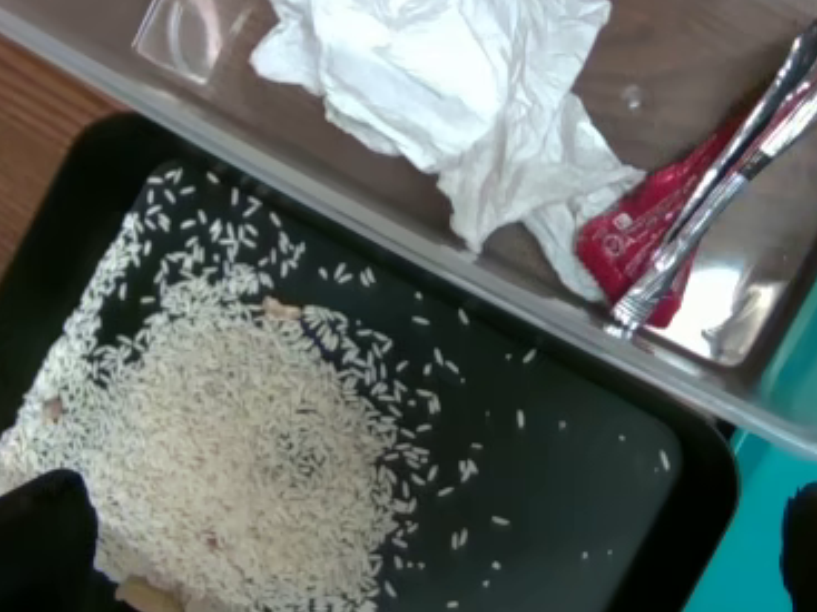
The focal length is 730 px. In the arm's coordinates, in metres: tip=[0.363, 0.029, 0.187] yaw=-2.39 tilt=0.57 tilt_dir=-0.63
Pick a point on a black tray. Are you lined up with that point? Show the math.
Black tray: pixel (602, 599)
Where the gripper would land: (497, 392)
Error right in the image ~ 0.039 m
Error up in the image ~ -0.078 m
Image right, in the arm's axes = (cos(yaw), sin(yaw)) = (cos(-2.39), sin(-2.39)) = (-0.731, -0.683)
Image up, in the arm's axes = (-sin(yaw), cos(yaw)) = (0.683, -0.731)
Move = error right * image right + error up * image up = 0.039 * (-0.731, -0.683) + (-0.078) * (0.683, -0.731) = (-0.082, 0.030) m
Goal = tip + move = (0.363, 0.029) + (-0.082, 0.030) = (0.281, 0.059) m
Distance to move = sqrt((-0.082)**2 + 0.030**2) = 0.087 m
Lined up (within 0.02 m)? 0.087 >= 0.02, so no
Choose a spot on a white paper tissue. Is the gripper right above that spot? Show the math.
White paper tissue: pixel (444, 12)
Where the gripper would land: (497, 392)
Error right in the image ~ -0.018 m
Error up in the image ~ 0.142 m
Image right, in the arm's axes = (cos(yaw), sin(yaw)) = (cos(-2.39), sin(-2.39)) = (-0.731, -0.683)
Image up, in the arm's axes = (-sin(yaw), cos(yaw)) = (0.683, -0.731)
Move = error right * image right + error up * image up = -0.018 * (-0.731, -0.683) + 0.142 * (0.683, -0.731) = (0.110, -0.092) m
Goal = tip + move = (0.363, 0.029) + (0.110, -0.092) = (0.473, -0.063) m
Distance to move = sqrt(0.110**2 + (-0.092)**2) = 0.143 m
Lined up (within 0.02 m)? 0.143 >= 0.02, so no
